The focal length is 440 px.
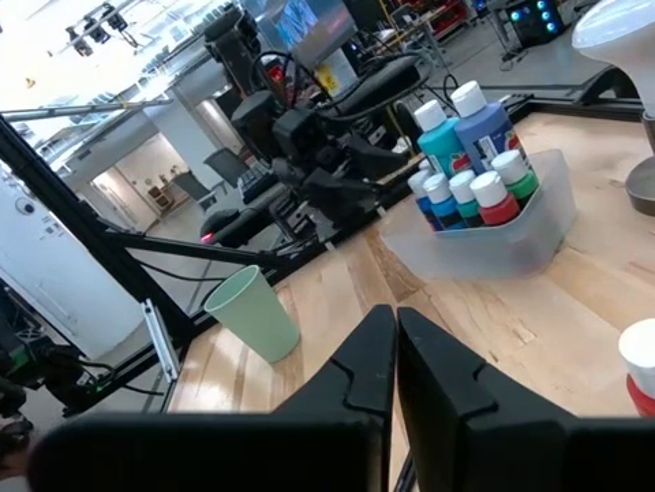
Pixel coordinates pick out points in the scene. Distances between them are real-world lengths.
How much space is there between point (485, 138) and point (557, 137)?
0.268m

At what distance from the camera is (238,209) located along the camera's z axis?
1207mm

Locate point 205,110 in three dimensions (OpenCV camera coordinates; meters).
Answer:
(-1.306, -1.461, 4.850)

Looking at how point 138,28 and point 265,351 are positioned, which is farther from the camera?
point 138,28

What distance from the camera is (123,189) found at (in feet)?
15.268

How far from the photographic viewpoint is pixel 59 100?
4.302 m

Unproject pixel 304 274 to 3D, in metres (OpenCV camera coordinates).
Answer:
(-0.037, 0.048, 0.756)

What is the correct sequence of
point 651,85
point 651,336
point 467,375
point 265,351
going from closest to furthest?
point 467,375 → point 651,336 → point 651,85 → point 265,351

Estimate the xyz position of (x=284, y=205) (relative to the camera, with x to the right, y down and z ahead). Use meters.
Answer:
(-0.104, -0.099, 1.104)

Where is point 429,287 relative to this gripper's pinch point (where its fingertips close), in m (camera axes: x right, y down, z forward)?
(0.097, 0.028, 0.382)

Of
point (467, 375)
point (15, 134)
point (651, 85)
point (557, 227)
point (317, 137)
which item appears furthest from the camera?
point (15, 134)

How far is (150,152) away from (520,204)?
4868 millimetres

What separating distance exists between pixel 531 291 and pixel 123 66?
5.007m

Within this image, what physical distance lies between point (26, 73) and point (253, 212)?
4153 millimetres

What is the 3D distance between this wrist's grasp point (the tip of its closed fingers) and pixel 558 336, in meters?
0.277

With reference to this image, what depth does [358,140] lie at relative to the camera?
1.683 feet

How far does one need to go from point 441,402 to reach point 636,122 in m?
0.595

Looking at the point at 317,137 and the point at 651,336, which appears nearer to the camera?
the point at 651,336

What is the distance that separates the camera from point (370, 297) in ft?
1.813

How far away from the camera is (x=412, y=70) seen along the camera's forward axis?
114.3 centimetres

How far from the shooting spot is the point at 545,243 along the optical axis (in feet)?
1.281

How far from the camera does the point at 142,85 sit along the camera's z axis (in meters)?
4.599

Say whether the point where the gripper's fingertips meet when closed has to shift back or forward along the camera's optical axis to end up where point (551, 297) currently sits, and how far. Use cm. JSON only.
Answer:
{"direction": "forward", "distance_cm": 25.7}

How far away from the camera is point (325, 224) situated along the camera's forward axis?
81.6 centimetres

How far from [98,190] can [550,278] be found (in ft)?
16.136

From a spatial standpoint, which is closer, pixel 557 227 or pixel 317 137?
pixel 557 227

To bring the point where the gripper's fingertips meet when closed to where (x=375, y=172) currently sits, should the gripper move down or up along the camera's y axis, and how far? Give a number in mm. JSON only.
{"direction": "up", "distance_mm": 101}
